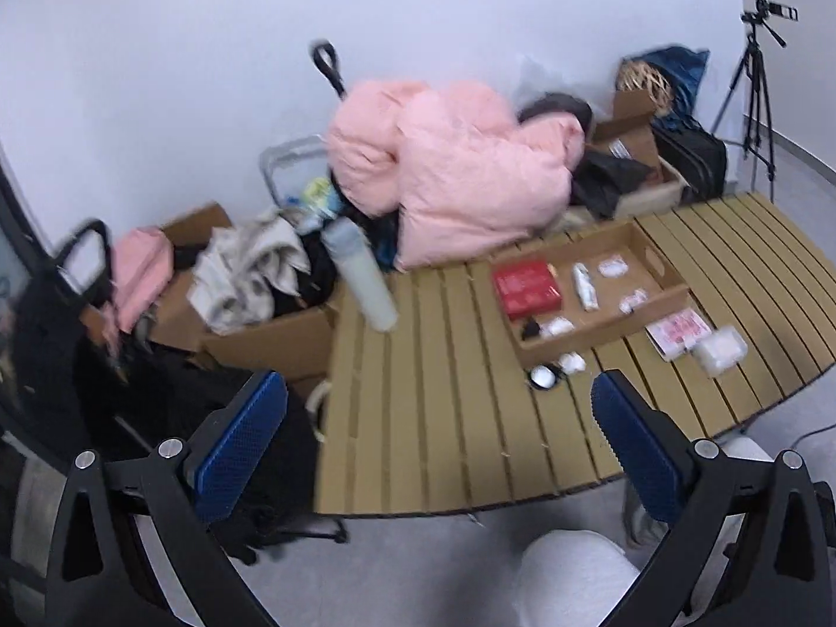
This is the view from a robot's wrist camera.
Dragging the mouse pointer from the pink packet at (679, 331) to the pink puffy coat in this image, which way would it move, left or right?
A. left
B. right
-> A
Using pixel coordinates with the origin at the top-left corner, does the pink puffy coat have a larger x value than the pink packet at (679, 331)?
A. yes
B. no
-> B
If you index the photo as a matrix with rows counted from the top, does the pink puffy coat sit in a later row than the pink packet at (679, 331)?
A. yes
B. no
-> B
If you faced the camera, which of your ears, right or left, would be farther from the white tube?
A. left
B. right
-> B
